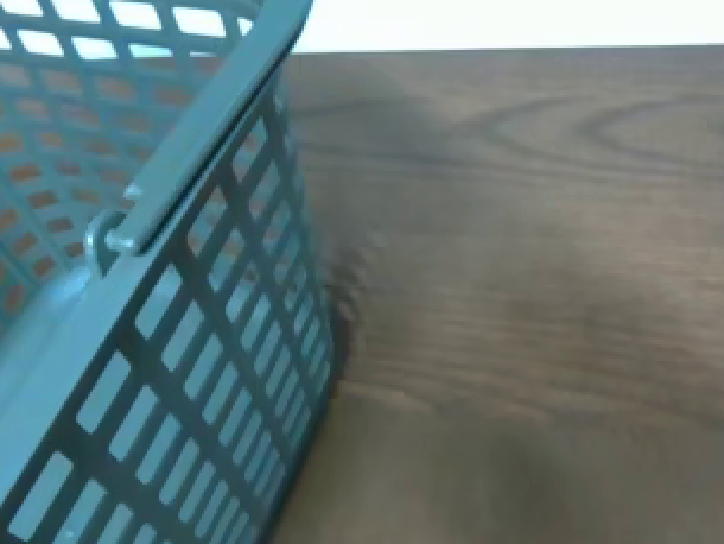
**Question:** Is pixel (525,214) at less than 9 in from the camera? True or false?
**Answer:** false

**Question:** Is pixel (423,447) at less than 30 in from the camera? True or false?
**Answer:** true

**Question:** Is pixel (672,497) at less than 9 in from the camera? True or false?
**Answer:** false

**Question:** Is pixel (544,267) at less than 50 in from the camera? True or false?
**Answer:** true

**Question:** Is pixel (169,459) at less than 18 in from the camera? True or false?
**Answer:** true

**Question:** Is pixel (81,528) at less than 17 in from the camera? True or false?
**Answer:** true

